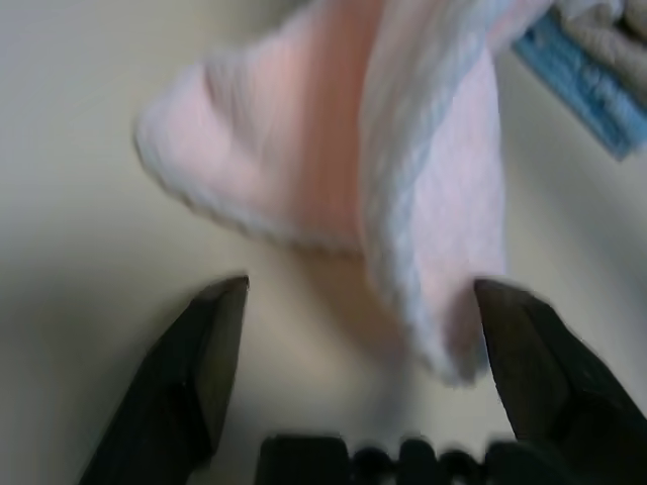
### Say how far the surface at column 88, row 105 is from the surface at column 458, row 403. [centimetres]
16.4

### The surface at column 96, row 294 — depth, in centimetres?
10.6

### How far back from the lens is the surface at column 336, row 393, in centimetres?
12.4

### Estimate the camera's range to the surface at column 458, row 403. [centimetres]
14.3

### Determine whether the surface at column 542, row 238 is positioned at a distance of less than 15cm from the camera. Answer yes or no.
No.

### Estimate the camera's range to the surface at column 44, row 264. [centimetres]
10.4

